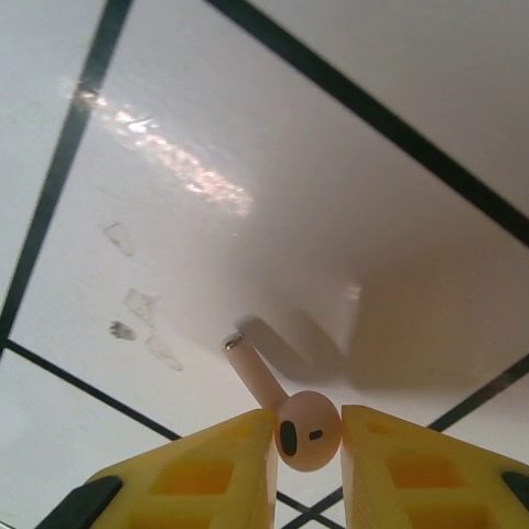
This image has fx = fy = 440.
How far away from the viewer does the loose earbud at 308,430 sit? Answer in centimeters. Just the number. 9.1
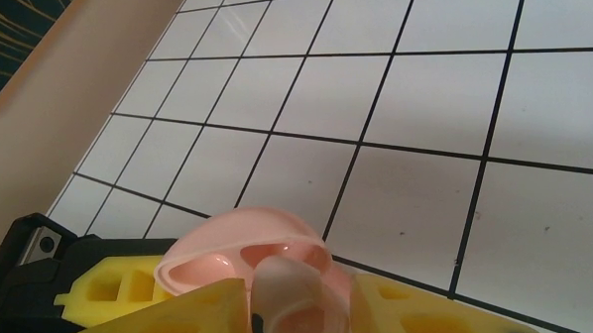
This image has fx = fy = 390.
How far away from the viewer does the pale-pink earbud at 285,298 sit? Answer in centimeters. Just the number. 9.0
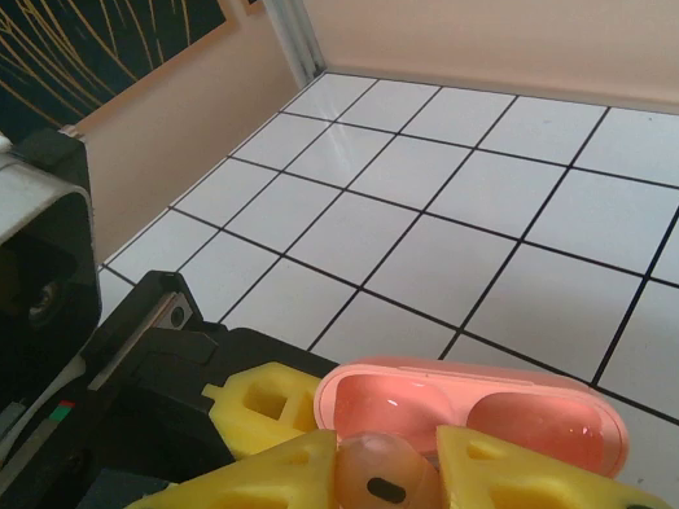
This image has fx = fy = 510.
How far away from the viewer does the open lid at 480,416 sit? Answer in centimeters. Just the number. 10.1
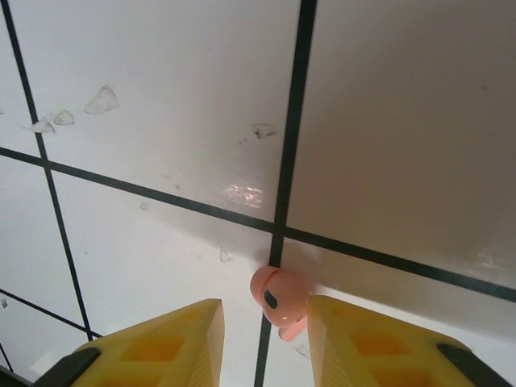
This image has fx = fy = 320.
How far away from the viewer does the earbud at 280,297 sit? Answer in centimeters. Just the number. 9.7
